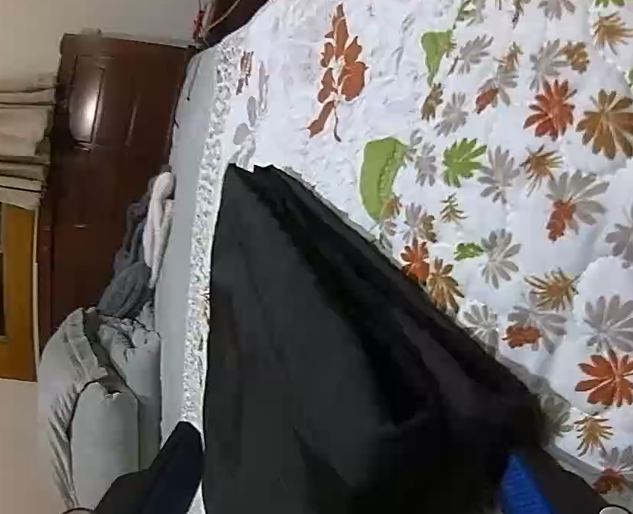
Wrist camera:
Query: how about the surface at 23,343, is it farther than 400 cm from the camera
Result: No
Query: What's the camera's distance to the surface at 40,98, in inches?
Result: Close to 65.9 in.
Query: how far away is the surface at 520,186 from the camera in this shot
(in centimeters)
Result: Approximately 9.9 cm.
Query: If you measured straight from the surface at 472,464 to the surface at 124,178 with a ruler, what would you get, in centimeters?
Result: My estimate is 201.3 cm.
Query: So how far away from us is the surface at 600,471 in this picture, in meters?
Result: I'd estimate 0.078 m.
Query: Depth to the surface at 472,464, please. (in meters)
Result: Estimated at 0.099 m.
